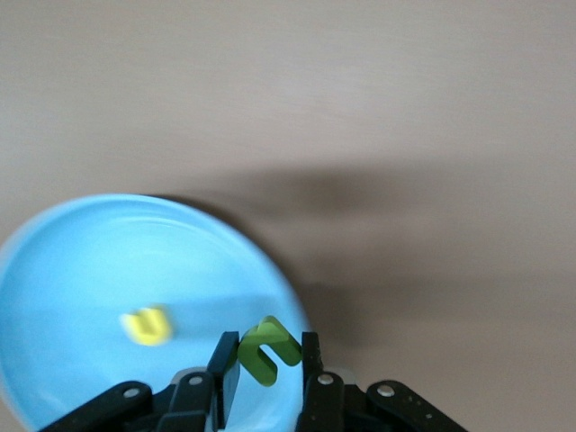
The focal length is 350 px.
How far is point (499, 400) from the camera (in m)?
0.218
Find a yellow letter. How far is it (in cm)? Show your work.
Position in the image: (148, 324)
Edges: (142, 308), (154, 345)
Size in pixels = sqrt((154 - 142)^2 + (345 - 308)^2) = 39 px
Real size: about 2.5 cm
Depth = focal length * real size / size in pixels = 350 * 2.5 / 39 = 22.4 cm
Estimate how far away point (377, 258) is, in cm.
20.3
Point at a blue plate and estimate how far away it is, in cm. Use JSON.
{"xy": [81, 279], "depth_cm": 21.4}
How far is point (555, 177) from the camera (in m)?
0.186
